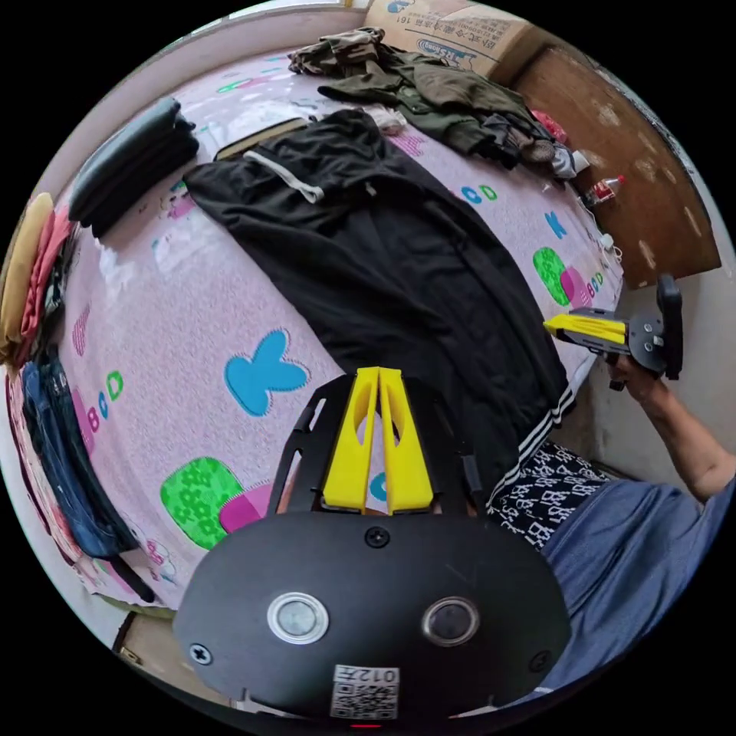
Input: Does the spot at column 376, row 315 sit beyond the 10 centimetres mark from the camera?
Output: yes
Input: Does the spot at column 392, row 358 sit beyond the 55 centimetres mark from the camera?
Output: no
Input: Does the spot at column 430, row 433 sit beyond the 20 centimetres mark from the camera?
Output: no
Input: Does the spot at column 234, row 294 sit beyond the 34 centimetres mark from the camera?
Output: no
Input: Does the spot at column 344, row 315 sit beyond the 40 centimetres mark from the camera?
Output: no
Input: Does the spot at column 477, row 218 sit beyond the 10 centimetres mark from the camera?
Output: yes
